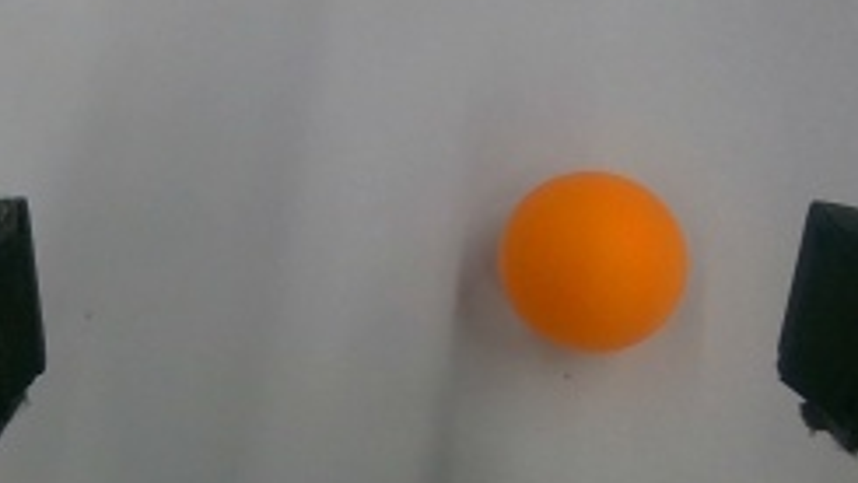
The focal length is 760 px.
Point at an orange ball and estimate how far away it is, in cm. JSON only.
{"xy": [593, 253], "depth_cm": 15.9}
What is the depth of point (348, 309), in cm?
20.3
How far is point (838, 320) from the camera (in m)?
0.081
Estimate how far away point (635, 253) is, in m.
0.158
